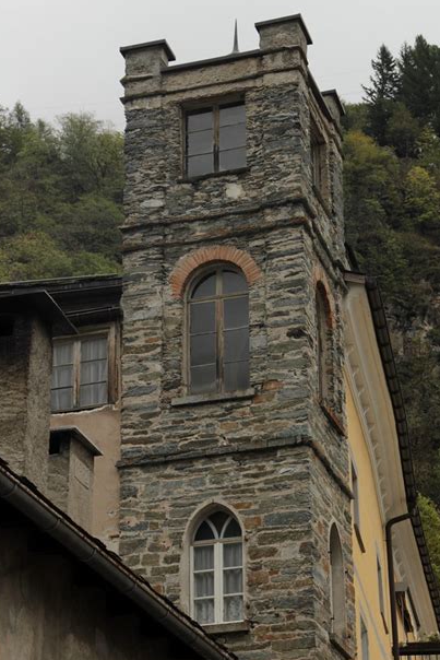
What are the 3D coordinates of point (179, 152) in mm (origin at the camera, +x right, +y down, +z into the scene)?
(-554, -2431, 22609)

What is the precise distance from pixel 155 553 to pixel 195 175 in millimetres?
5310

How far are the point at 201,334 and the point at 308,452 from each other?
2.40 meters

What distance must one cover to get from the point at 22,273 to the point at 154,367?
50.4 metres

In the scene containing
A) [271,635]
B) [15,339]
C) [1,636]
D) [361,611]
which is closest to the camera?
[1,636]

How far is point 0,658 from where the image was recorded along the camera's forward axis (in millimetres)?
9734

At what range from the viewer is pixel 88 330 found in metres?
22.2

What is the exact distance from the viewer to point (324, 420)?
844 inches

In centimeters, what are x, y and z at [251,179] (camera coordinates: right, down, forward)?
(42, -201, 2212)

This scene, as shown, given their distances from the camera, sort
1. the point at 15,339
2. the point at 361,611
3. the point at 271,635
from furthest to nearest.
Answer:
the point at 361,611 > the point at 271,635 > the point at 15,339

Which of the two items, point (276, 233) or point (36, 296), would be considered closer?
point (36, 296)

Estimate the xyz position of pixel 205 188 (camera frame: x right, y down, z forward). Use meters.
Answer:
(-0.19, -1.91, 22.29)

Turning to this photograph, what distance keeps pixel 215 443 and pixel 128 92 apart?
540 cm

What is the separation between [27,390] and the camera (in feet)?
41.2

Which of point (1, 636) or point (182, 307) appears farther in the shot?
point (182, 307)

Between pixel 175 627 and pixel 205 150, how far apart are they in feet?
38.3

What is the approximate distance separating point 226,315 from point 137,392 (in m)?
1.57

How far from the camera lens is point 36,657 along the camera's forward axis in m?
10.3

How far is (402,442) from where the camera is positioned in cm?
2673

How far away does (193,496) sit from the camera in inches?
808

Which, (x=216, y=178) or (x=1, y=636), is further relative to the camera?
(x=216, y=178)

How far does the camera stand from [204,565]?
66.6 ft

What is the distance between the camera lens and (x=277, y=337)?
2105 cm
